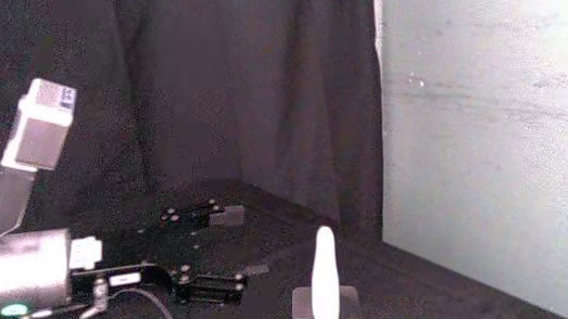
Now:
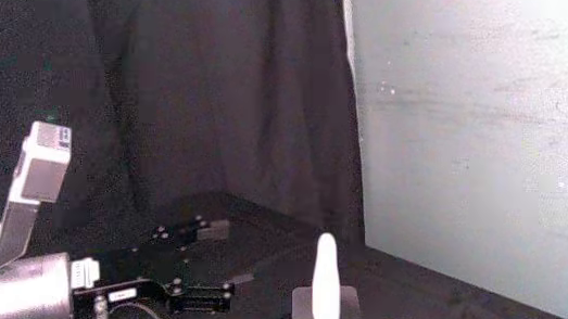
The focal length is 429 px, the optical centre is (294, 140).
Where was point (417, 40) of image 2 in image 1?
[452, 30]
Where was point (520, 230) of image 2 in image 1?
[554, 237]
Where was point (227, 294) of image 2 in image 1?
[239, 286]
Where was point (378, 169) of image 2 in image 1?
[401, 165]
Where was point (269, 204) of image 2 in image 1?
[286, 195]
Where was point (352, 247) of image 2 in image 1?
[370, 244]
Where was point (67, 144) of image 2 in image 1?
[70, 106]
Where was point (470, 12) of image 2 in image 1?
[512, 0]
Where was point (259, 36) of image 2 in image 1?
[284, 19]
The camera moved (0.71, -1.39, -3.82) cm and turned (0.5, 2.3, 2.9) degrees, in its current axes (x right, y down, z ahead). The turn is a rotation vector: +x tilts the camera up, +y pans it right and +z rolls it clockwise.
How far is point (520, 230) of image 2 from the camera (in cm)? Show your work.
Match in image 1: (554, 237)
Lens distortion: small
Without the rotation = (554, 237) rotated by (-0.5, -2.3, -2.9) degrees = (536, 226)
Parallax in x = 536 - 520 = 16 px
Pixels from centre = 536 - 294 = 242 px
Depth = (focal length * move right - pixels from centre * move ahead) / parallax = (429 * 0.71 - 242 * (-3.82)) / 16 = (304.59 - (-924.44)) / 16 = 1229.03 / 16 = 76.8 cm
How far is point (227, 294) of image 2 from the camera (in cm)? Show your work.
Match in image 1: (239, 286)
Lens distortion: small
Without the rotation = (239, 286) rotated by (-0.5, -2.3, -2.9) degrees = (229, 294)
Parallax in x = 229 - 227 = 2 px, too small to triangulate
Estimated depth: about 36.8 cm
